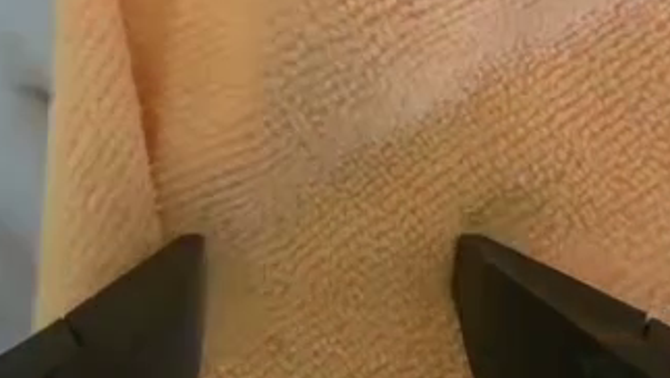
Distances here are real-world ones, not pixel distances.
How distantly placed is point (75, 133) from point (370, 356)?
0.206 ft

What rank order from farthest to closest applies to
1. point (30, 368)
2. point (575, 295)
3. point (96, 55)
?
1. point (96, 55)
2. point (575, 295)
3. point (30, 368)

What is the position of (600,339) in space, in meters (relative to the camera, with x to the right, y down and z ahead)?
(0.027, 0.015, 0.073)

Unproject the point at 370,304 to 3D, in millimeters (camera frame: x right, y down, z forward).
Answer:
(6, 20, 119)

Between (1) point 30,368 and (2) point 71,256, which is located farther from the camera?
(2) point 71,256

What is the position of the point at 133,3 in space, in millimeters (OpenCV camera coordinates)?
(-35, -32, 112)

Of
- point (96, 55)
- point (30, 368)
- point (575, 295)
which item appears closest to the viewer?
point (30, 368)

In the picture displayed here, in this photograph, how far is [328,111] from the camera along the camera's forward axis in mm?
111

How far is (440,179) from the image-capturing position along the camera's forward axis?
0.380ft

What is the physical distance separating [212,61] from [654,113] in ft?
0.241

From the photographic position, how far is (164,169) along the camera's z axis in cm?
11.4

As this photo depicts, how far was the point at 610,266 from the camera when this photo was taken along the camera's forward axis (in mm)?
118

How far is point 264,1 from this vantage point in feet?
0.360

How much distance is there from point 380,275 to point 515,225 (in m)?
0.024

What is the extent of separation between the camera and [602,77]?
0.377 ft

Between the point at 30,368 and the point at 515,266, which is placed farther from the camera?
the point at 515,266

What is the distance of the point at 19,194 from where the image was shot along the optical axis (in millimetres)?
124

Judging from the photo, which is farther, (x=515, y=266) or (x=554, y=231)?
(x=554, y=231)

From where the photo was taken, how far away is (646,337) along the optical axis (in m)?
0.074

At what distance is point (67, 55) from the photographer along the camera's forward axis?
109 mm

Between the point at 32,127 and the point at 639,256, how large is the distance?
0.109 metres

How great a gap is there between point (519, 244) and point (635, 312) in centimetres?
3.7
